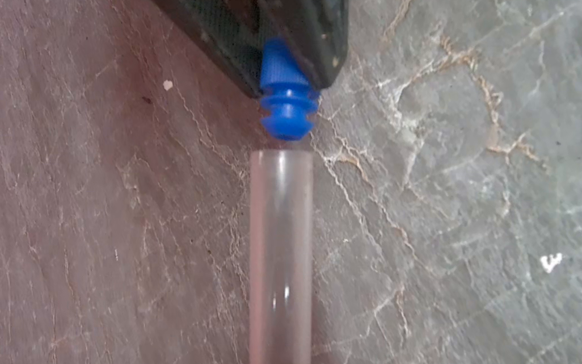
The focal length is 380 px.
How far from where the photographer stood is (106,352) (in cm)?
23.0

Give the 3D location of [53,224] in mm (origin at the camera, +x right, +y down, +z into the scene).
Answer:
(-172, 29, 271)

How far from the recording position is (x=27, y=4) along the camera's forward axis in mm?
304

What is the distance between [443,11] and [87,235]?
0.768ft

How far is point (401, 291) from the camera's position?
0.135 metres

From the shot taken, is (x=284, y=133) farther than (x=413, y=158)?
No

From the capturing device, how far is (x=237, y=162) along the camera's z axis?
7.06 inches

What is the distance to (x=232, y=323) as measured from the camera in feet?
0.580

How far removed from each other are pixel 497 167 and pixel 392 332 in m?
0.063

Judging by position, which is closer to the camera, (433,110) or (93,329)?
(433,110)

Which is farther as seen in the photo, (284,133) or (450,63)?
(450,63)

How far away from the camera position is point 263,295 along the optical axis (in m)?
0.099

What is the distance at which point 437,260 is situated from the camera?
0.129 meters

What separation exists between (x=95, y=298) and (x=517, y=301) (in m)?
0.233

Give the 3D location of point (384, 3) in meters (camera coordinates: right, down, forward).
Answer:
(0.034, -0.061, 0.143)

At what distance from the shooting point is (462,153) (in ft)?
0.415

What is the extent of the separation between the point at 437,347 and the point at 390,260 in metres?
0.030
